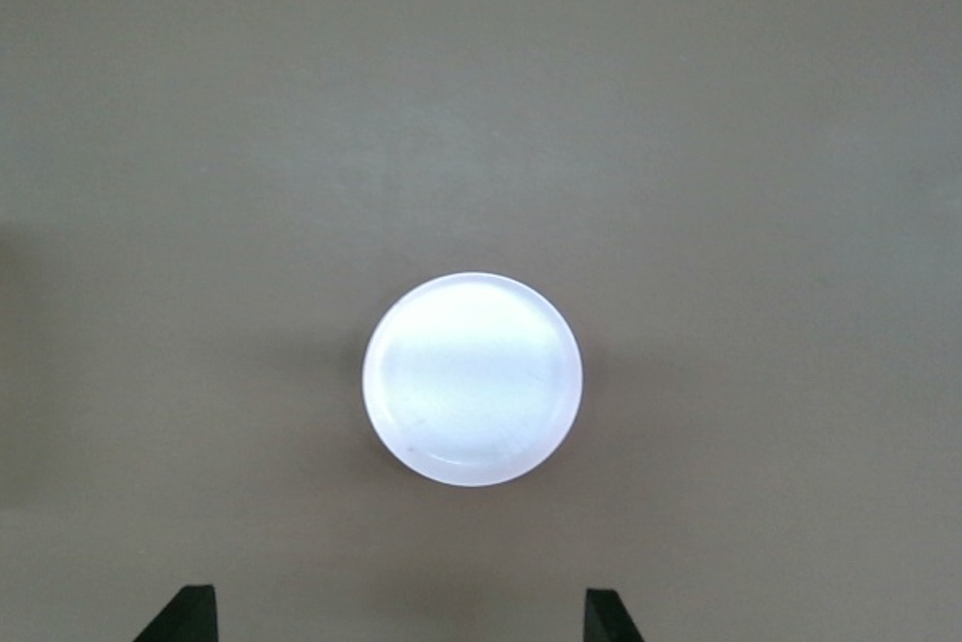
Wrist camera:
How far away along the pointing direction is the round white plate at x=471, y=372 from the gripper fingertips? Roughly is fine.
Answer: The round white plate at x=471, y=372 is 15 inches ahead.
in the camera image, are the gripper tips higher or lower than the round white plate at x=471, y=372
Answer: In the camera image, the gripper tips appear lower than the round white plate at x=471, y=372.
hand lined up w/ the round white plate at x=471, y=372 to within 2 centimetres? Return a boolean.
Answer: false
